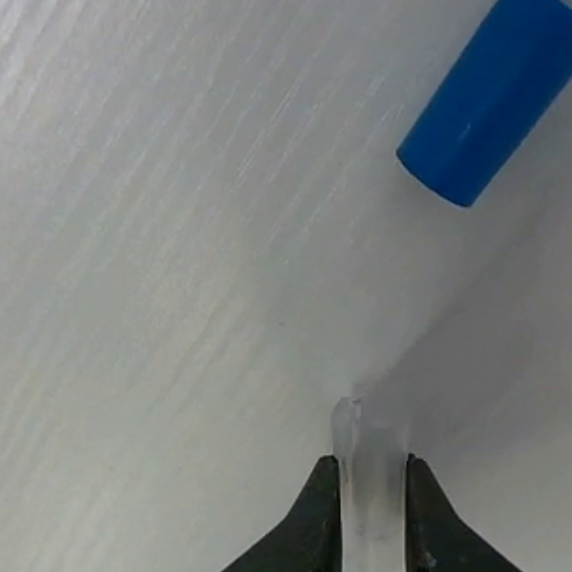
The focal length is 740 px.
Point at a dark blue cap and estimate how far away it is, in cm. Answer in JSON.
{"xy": [529, 42], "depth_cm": 10.1}
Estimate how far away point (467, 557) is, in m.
0.094
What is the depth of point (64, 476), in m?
0.156
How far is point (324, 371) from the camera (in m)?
0.143
